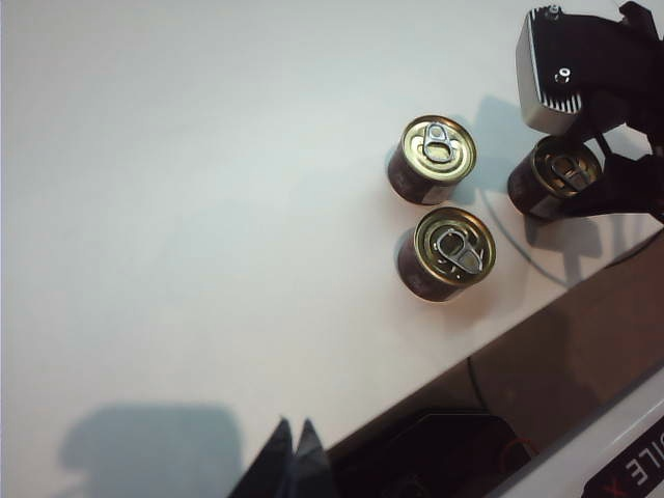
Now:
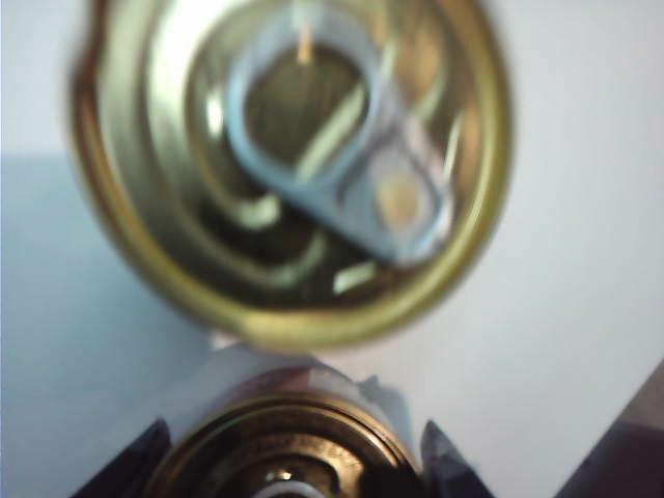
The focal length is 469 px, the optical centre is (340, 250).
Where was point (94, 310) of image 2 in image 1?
[374, 194]
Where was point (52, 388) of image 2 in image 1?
[359, 213]
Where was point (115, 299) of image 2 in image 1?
[380, 193]
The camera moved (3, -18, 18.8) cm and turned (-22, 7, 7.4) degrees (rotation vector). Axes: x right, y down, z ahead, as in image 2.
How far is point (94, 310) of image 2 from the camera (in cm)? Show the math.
Same point in image 1: (374, 194)
Lens distortion: small
Corrected for the turn = (374, 194) rotated by (22, -7, -7.4) degrees = (295, -8)
Disparity in y = -8 - 310 = -318 px
Pixels from centre = -8 - 250 = -258 px
Depth = (focal length × move down - pixels from centre × move ahead) / disparity = (469 × (-18) - (-258) × 18.8) / (-318) = (-8442 - (-4850.4)) / (-318) = -3591.6 / (-318) = 11.3 cm
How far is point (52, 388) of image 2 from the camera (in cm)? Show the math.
Same point in image 1: (359, 213)
Lens distortion: small
Corrected for the turn = (359, 213) rotated by (22, -7, -7.4) degrees = (282, 17)
Disparity in y = 17 - 388 = -371 px
Pixels from centre = 17 - 250 = -233 px
Depth = (focal length × move down - pixels from centre × move ahead) / disparity = (469 × (-18) - (-233) × 18.8) / (-371) = (-8442 - (-4380.4)) / (-371) = -4061.6 / (-371) = 10.9 cm
